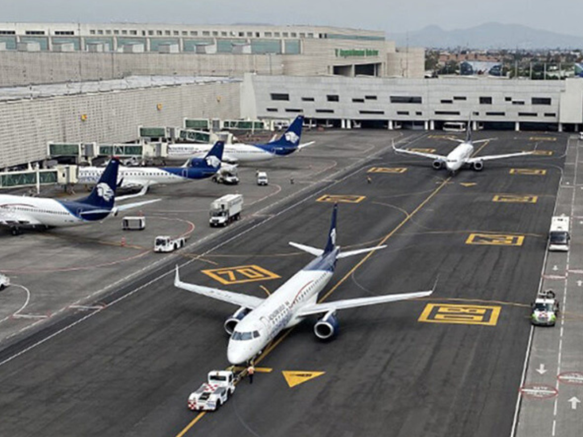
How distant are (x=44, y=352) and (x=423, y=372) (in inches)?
1008

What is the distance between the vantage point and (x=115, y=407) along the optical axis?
51.0 meters

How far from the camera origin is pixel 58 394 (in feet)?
174

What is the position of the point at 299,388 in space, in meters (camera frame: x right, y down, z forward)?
(0.50, 10.30, 53.44)

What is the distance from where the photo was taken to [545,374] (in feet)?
181

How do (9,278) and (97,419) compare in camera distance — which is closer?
(97,419)

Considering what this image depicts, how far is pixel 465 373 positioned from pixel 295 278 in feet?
52.4

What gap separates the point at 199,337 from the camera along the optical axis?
63328 mm

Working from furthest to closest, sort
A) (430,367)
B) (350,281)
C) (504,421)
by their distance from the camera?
(350,281) → (430,367) → (504,421)

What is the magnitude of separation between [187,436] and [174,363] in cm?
1136

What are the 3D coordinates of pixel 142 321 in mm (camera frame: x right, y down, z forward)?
(-11346, 7850, 67371)

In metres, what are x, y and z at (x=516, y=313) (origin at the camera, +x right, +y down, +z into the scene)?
(17.39, 7.32, 68.05)

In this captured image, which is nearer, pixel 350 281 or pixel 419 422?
pixel 419 422

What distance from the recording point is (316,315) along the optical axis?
67.4 metres

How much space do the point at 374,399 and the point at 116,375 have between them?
1659cm

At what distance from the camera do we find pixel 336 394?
52.5 metres

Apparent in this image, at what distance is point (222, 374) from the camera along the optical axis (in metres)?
52.7

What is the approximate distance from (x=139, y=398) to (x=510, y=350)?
2492 cm

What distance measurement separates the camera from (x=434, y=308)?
69583 millimetres

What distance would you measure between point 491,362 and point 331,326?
11.1 meters

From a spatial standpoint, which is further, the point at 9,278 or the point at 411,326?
the point at 9,278

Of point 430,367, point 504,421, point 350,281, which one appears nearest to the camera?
point 504,421

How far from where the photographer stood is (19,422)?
49082 millimetres
